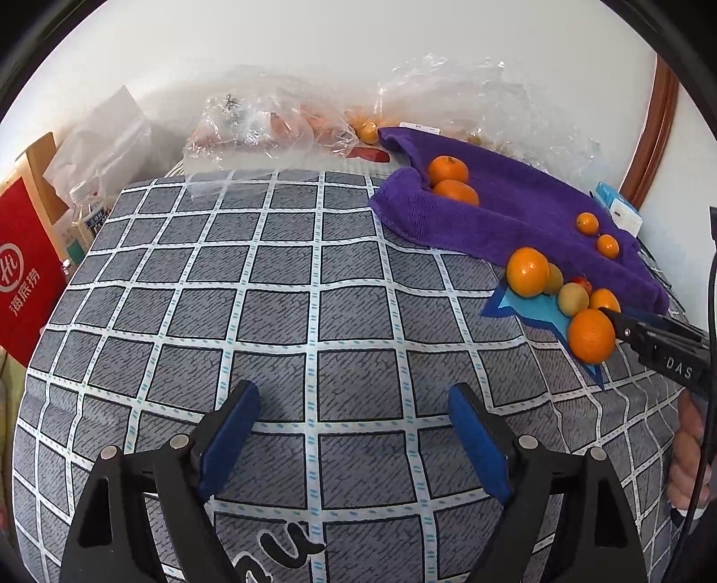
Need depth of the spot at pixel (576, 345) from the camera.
13.7 cm
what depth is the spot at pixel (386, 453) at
10.1 cm
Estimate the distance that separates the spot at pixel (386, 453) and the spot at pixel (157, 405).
10.5 cm
